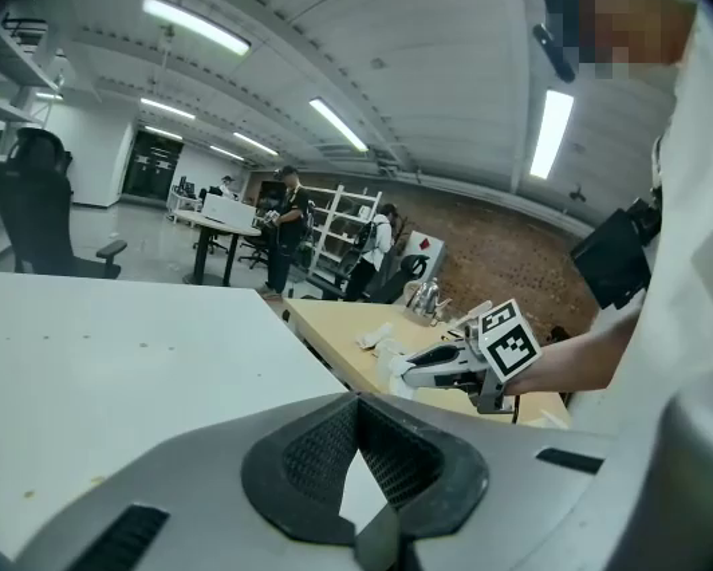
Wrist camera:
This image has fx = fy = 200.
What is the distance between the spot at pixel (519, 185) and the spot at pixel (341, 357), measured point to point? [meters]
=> About 3.677 meters.
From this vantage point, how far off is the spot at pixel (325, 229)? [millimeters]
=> About 4102 millimeters.
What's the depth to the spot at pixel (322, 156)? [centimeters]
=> About 414.7 centimeters.
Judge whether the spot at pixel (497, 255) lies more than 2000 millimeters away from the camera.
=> Yes.
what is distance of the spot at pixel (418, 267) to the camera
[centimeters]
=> About 134.8 centimeters.
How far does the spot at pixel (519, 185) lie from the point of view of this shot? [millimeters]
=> About 2473 millimeters.
